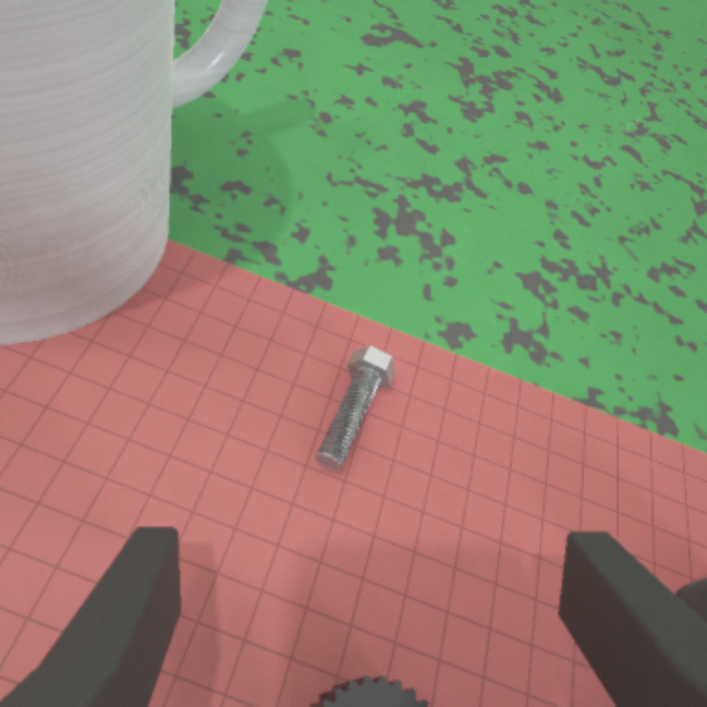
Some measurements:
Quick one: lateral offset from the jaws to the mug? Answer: left by 5.4 centimetres
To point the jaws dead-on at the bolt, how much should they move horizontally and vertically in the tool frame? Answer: left by 0.1 centimetres, up by 1.6 centimetres
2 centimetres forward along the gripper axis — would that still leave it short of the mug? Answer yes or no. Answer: no
